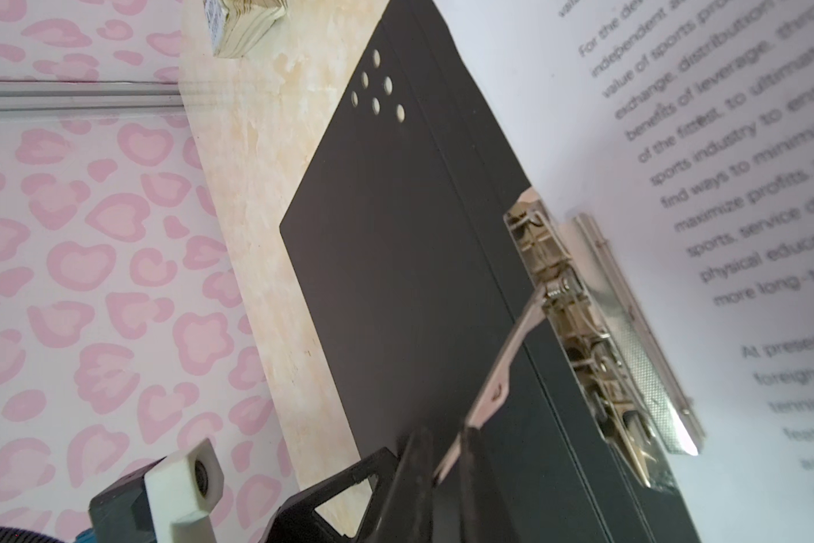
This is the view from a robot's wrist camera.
From the end effector fingertips to the metal spine clip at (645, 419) it is 7 cm.
